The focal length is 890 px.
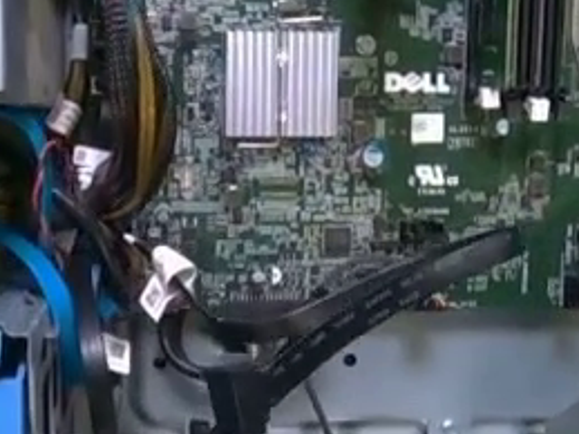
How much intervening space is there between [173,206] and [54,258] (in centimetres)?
9.3

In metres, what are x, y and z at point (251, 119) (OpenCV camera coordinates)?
(-0.016, -0.038, 0.347)

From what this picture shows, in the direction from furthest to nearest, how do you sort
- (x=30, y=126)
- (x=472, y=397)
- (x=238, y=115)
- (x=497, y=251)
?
(x=472, y=397)
(x=497, y=251)
(x=238, y=115)
(x=30, y=126)

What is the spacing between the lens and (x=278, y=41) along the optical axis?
34.5 cm

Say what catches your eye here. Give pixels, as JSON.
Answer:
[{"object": "black flat disk wire", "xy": [365, 300]}]

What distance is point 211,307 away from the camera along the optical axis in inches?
14.12

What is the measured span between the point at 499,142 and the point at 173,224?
0.445 ft

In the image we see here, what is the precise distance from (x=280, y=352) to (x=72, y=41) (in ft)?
0.481

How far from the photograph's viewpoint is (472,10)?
36.0cm

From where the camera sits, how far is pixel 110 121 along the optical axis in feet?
1.024

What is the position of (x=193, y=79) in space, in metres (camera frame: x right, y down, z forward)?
(-0.038, -0.054, 0.348)

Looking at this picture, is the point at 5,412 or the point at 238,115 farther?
the point at 238,115

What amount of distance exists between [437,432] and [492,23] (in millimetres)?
174

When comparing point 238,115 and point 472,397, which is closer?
point 238,115

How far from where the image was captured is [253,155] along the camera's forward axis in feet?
1.167

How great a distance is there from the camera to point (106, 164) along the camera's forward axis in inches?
11.42

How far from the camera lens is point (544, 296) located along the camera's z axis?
15.11 inches

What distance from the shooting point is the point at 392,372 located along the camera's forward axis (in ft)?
1.278
